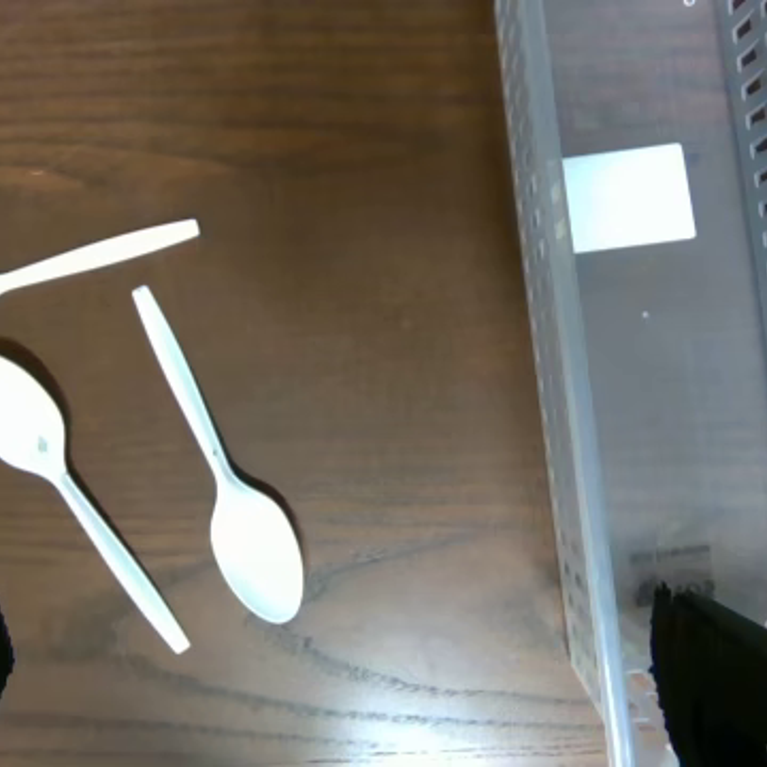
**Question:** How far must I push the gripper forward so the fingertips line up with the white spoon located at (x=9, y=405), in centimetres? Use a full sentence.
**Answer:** The approach-axis offset between the TCP and the white spoon located at (x=9, y=405) is 21.5cm.

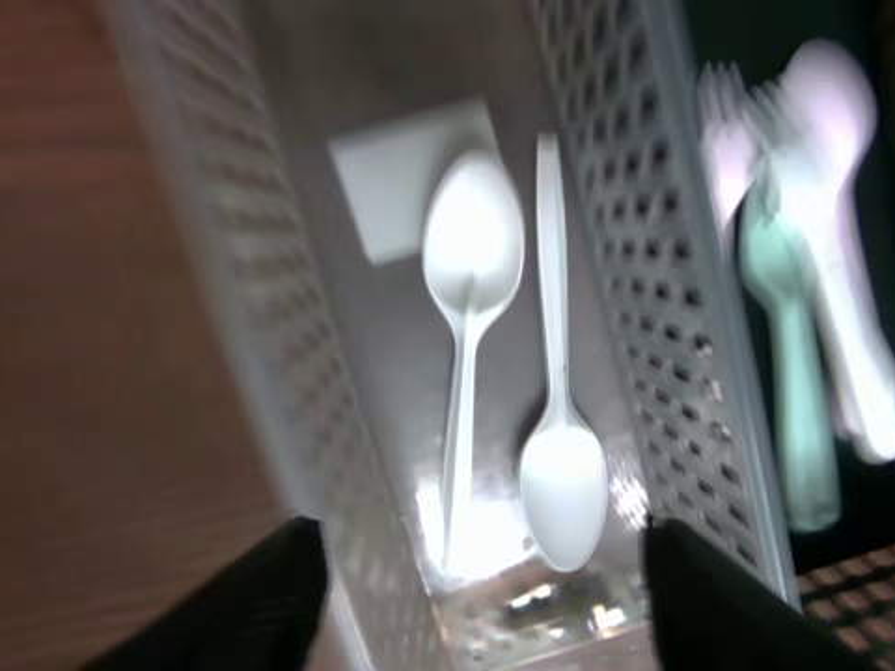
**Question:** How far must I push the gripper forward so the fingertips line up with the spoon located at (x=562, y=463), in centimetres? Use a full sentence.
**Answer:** The approach-axis offset between the TCP and the spoon located at (x=562, y=463) is 13.5cm.

